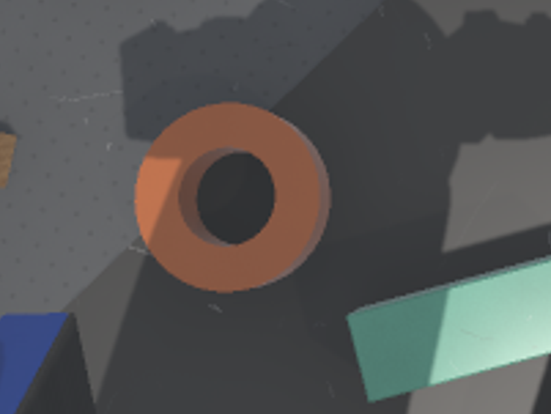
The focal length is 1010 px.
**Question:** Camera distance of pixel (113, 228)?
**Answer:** 0.365 meters

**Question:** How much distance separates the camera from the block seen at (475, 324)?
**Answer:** 0.301 meters

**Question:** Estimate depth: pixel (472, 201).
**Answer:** 0.335 meters

